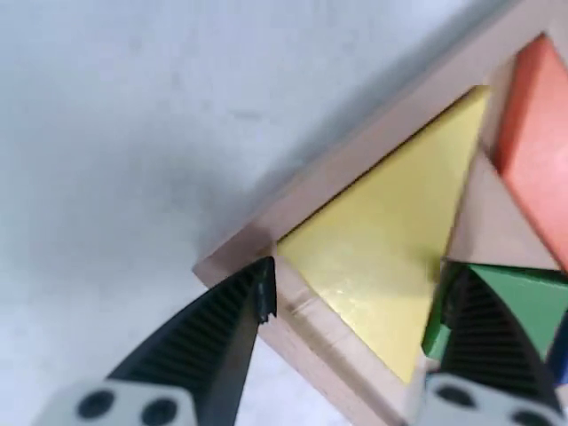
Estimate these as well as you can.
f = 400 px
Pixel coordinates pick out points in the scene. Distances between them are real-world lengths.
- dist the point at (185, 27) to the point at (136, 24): 1.2 cm
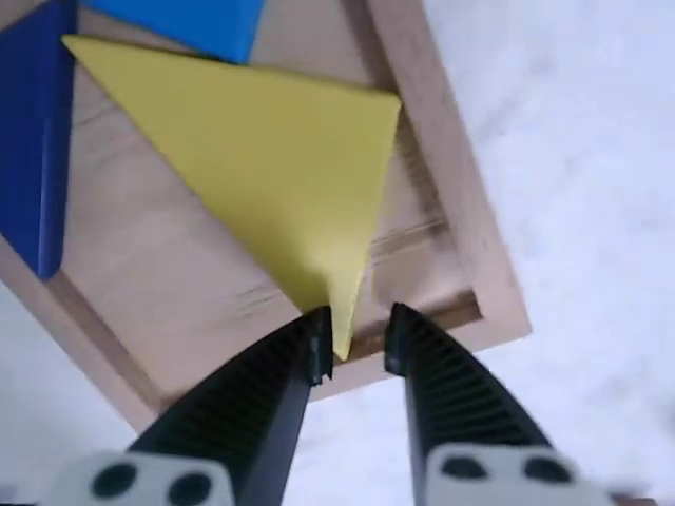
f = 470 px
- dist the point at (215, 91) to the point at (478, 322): 8.8 cm
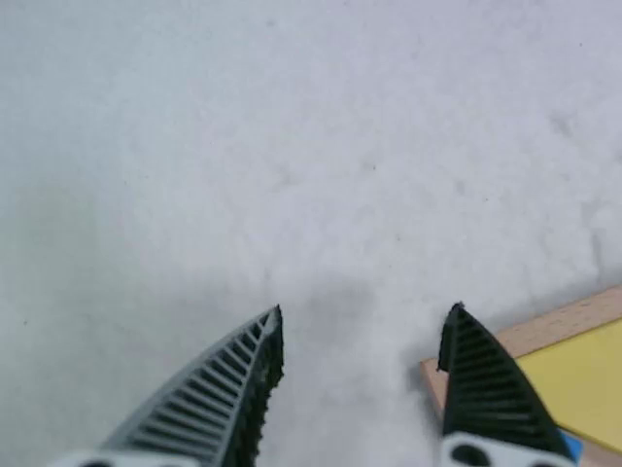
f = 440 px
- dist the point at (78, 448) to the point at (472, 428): 15.1 cm
